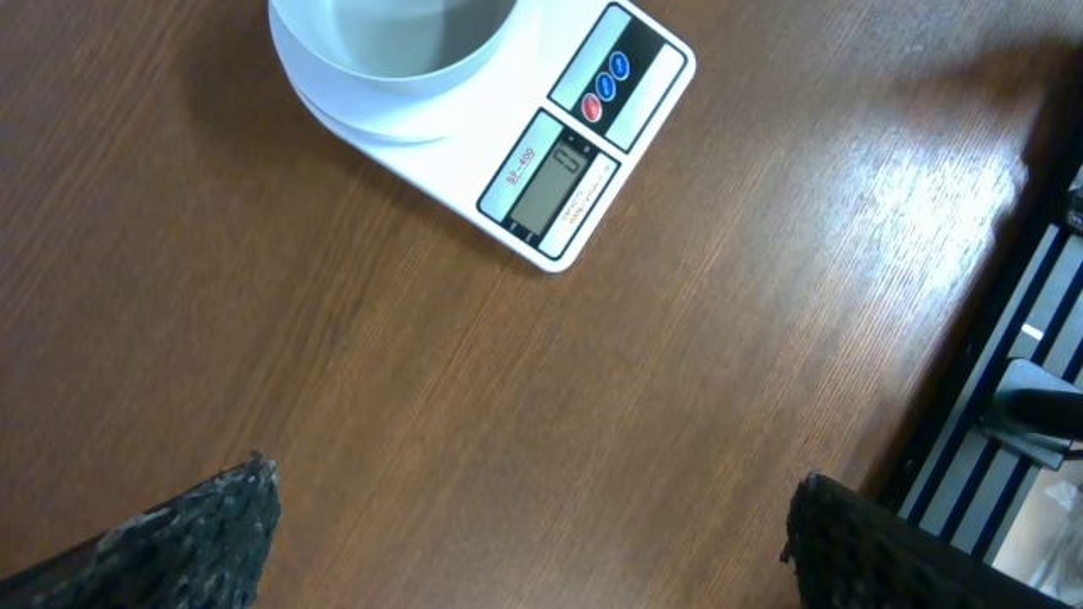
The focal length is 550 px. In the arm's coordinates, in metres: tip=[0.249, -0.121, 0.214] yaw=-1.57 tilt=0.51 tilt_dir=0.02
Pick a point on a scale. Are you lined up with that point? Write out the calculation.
Scale: pixel (516, 146)
Going straight down, the gripper lands at: (544, 385)
Offset right in the picture: about -0.017 m
Offset up in the picture: about 0.133 m
Picture right, in the arm's axes = (cos(yaw), sin(yaw)) = (cos(-1.57), sin(-1.57)) = (0.001, -1.000)
Picture up, in the arm's axes = (-sin(yaw), cos(yaw)) = (1.000, 0.001)
Move = offset right * picture right + offset up * picture up = -0.017 * (0.001, -1.000) + 0.133 * (1.000, 0.001) = (0.133, 0.017) m
Target = tip + move = (0.249, -0.121) + (0.133, 0.017) = (0.382, -0.104) m
Length of the move = sqrt(0.133^2 + 0.017^2) = 0.134 m
Lined up (within 0.02 m)? 0.134 >= 0.02, so no
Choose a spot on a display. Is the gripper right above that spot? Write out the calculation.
Display: pixel (566, 163)
Going straight down, the gripper lands at: (544, 385)
Offset right in the picture: about 0.011 m
Offset up in the picture: about 0.126 m
Picture right, in the arm's axes = (cos(yaw), sin(yaw)) = (cos(-1.57), sin(-1.57)) = (0.001, -1.000)
Picture up, in the arm's axes = (-sin(yaw), cos(yaw)) = (1.000, 0.001)
Move = offset right * picture right + offset up * picture up = 0.011 * (0.001, -1.000) + 0.126 * (1.000, 0.001) = (0.126, -0.011) m
Target = tip + move = (0.249, -0.121) + (0.126, -0.011) = (0.375, -0.132) m
Length of the move = sqrt(0.126^2 + (-0.011)^2) = 0.126 m
Lined up (within 0.02 m)? 0.126 >= 0.02, so no
